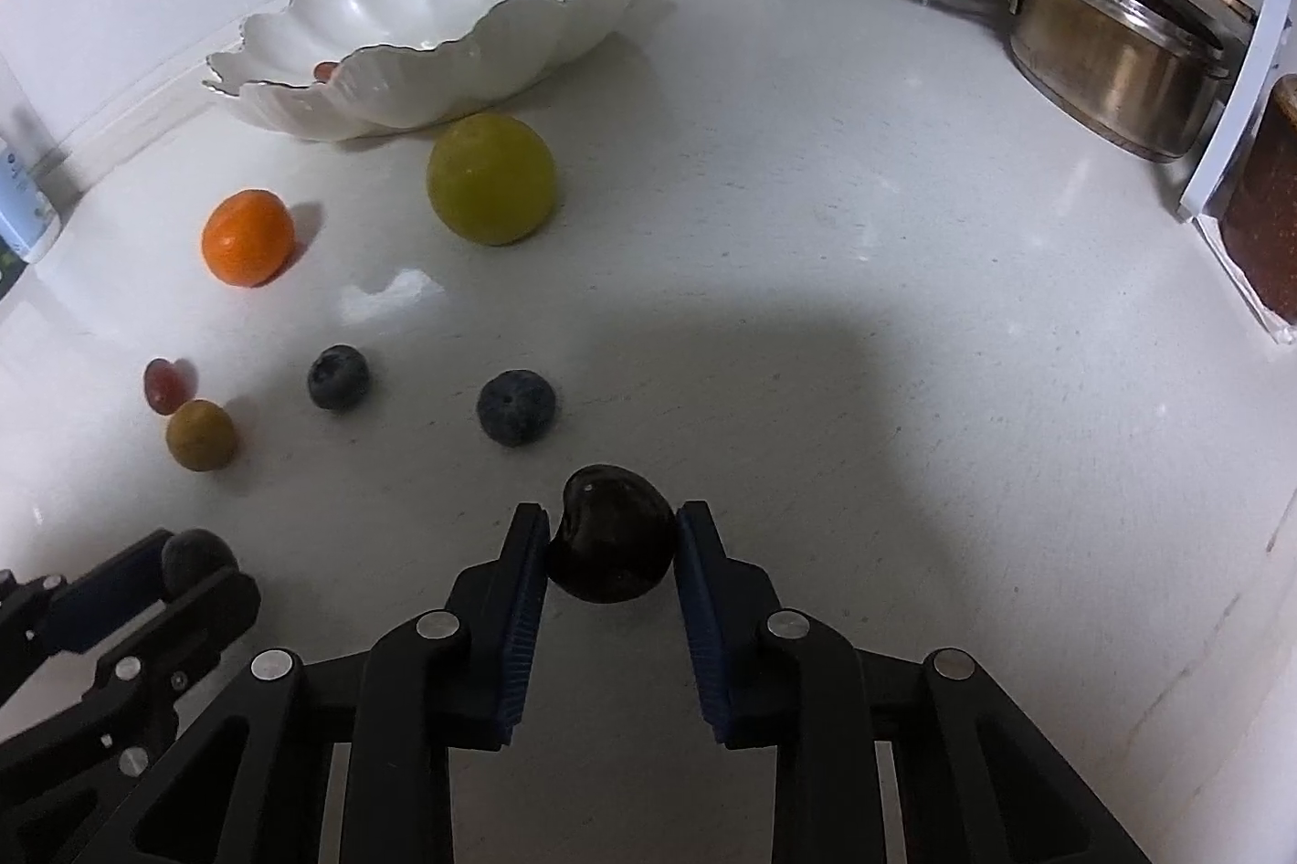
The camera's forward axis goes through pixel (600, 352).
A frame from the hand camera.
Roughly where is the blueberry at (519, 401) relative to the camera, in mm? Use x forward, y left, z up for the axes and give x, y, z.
(154, 25, -9)

